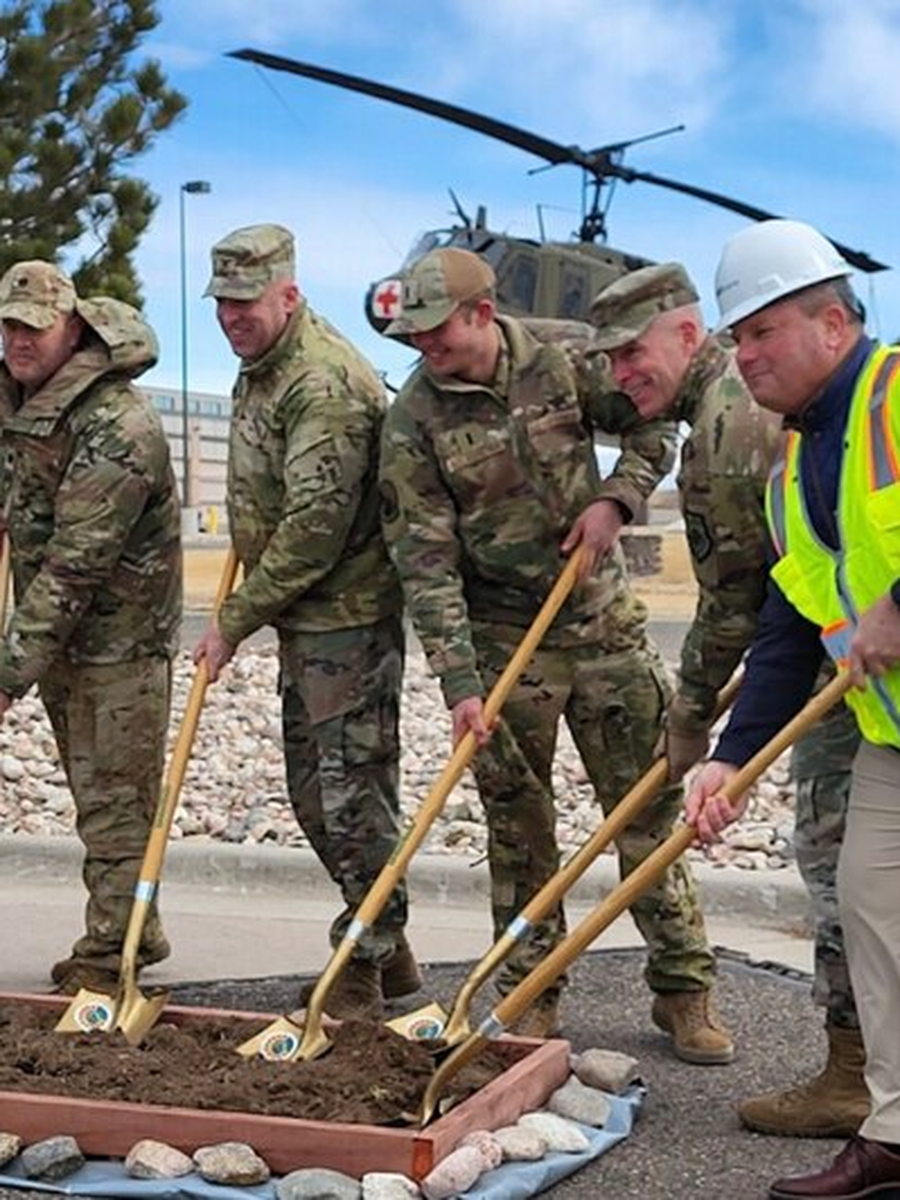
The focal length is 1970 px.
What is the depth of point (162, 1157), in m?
3.910
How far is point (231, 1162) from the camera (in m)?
3.863
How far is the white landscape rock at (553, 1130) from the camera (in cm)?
414.1
